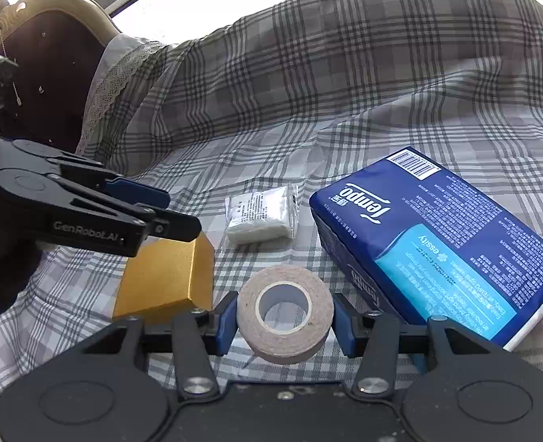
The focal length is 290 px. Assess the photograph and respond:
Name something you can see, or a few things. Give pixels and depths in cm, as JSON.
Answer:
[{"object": "big blue tissue pack", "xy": [440, 244], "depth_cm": 14.5}, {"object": "flat gold box", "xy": [164, 280], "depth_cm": 23.9}, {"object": "grey checked bedsheet", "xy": [360, 83], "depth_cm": 39.0}]

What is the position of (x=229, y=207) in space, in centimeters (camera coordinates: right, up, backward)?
(-4.2, 1.3, -29.9)

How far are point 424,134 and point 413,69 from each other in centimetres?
11.5

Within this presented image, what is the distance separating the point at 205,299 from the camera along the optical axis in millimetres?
237

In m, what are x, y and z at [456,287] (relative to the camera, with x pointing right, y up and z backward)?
(0.090, -0.032, -0.124)

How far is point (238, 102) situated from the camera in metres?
0.473

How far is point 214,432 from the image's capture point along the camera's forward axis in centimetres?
4.3

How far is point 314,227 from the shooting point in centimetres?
27.4

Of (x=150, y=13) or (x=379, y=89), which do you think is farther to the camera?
(x=150, y=13)

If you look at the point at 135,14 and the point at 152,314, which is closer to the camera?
the point at 152,314

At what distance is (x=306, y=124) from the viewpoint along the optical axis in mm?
432

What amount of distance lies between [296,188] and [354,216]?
0.146m

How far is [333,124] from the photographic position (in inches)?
15.81

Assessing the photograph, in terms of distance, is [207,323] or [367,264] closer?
[207,323]

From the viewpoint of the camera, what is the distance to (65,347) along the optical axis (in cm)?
27.1

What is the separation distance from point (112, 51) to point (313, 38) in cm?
39.6

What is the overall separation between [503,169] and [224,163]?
1.161 feet

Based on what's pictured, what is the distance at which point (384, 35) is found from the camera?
0.341m
